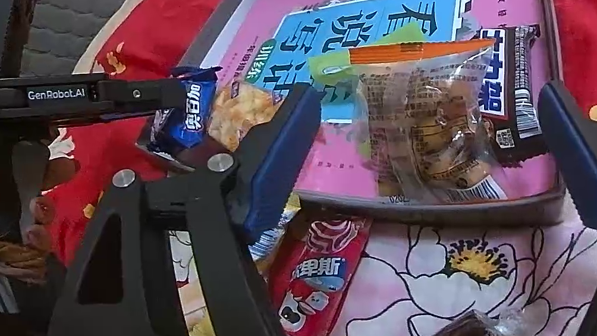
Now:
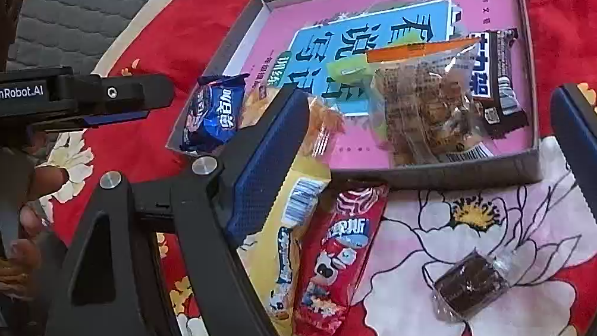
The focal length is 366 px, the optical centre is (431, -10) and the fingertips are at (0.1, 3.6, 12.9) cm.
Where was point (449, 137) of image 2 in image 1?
[448, 170]
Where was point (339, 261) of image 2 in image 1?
[308, 306]
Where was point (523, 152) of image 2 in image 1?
[545, 196]
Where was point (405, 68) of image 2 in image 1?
[396, 76]
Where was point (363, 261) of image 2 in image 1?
[337, 306]
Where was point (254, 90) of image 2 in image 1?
[228, 85]
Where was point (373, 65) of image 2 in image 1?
[358, 67]
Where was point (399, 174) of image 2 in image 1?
[383, 211]
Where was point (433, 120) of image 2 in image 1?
[427, 148]
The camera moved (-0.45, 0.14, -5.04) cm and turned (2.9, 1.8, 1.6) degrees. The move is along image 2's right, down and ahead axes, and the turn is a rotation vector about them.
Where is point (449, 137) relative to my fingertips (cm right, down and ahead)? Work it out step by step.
In image 1: (448, 170)
Lens distortion: too large to triangulate
Estimated depth ≈ 18.0 cm
Right of the camera ≈ 0.9 cm
Down from the camera ≈ 7.6 cm
Offset = (right, down, depth) − fingertips = (0.9, 7.6, 18.0) − (0.1, 3.6, 12.9) = (0.8, 4.0, 5.1) cm
Would the fingertips close on that exact spot? no
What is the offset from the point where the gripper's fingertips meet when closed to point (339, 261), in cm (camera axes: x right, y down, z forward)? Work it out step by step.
In image 1: (308, 306)
Lens distortion: too large to triangulate
Estimated depth ≈ 14.9 cm
Right of the camera ≈ -4.8 cm
Down from the camera ≈ 14.3 cm
Offset = (right, down, depth) − fingertips = (-4.8, 14.3, 14.9) − (0.1, 3.6, 12.9) = (-4.9, 10.7, 2.0) cm
Would the fingertips close on that exact spot? no
